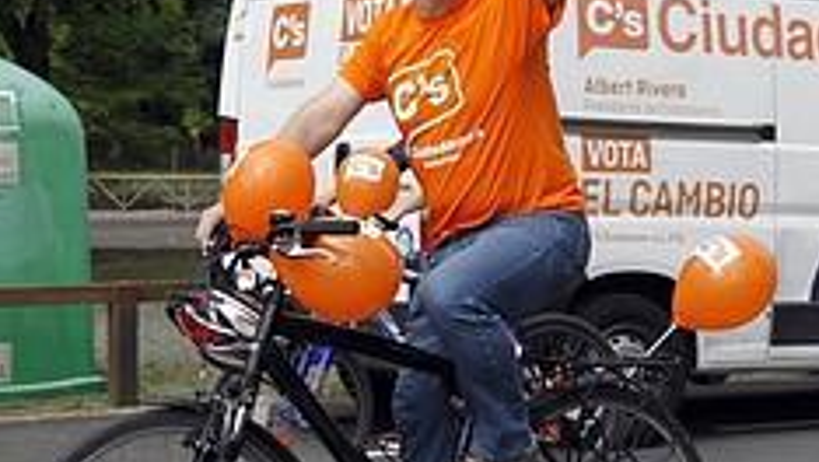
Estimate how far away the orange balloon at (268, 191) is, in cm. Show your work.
Opposite edges: (261, 141), (261, 241)
Physical size ≈ 23.3 cm
Size in the image = 241 − 141 = 100 px
Focal length ≈ 2180 px
Depth = focal length × physical size / size in the image = 2180 × 23.3 / 100 = 507.9 cm
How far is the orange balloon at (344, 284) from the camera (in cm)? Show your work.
Opposite edges: (273, 266), (403, 266)
Physical size ≈ 30.0 cm
Size in the image = 403 − 273 = 130 px
Depth = focal length × physical size / size in the image = 2180 × 30.0 / 130 = 503.1 cm
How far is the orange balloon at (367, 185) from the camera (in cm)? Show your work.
Opposite edges: (367, 152), (367, 219)
Physical size ≈ 16.1 cm
Size in the image = 219 − 152 = 67 px
Depth = focal length × physical size / size in the image = 2180 × 16.1 / 67 = 523.9 cm
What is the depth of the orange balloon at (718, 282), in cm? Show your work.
Opposite edges: (674, 282), (778, 282)
Physical size ≈ 27.5 cm
Size in the image = 778 − 674 = 104 px
Depth = focal length × physical size / size in the image = 2180 × 27.5 / 104 = 576.4 cm
